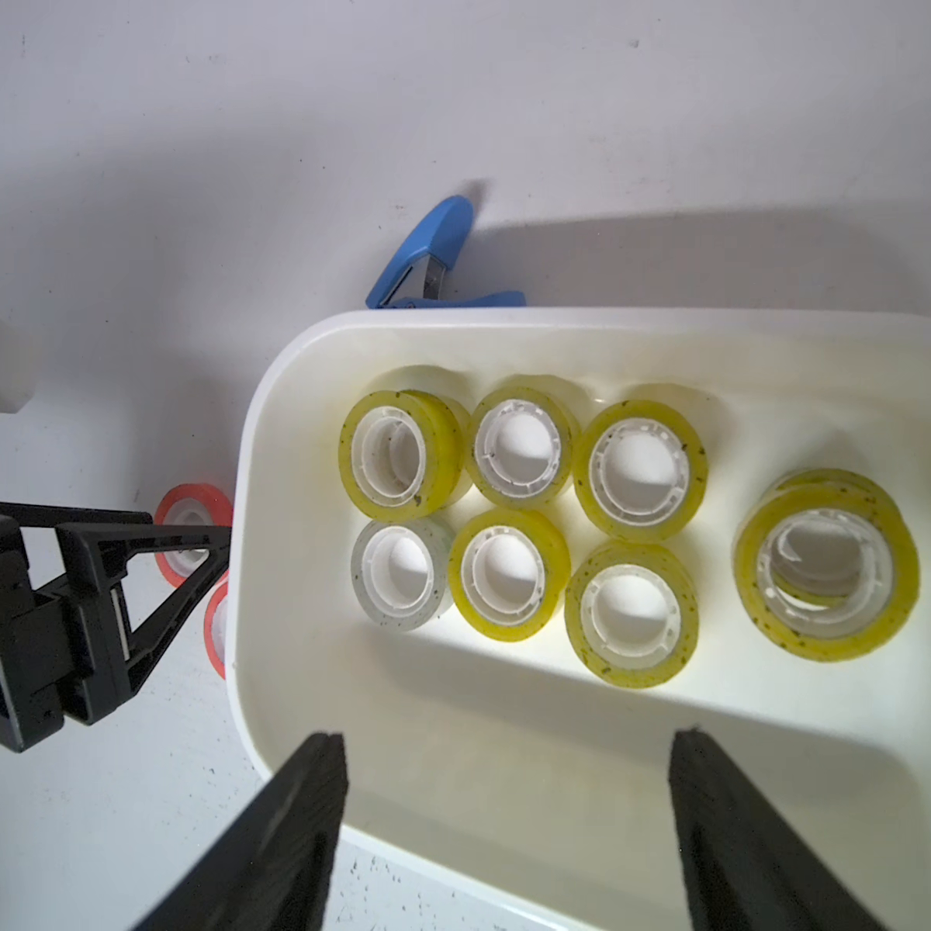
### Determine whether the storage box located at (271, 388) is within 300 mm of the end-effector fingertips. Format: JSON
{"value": true}

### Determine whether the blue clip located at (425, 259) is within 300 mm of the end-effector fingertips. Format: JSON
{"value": true}

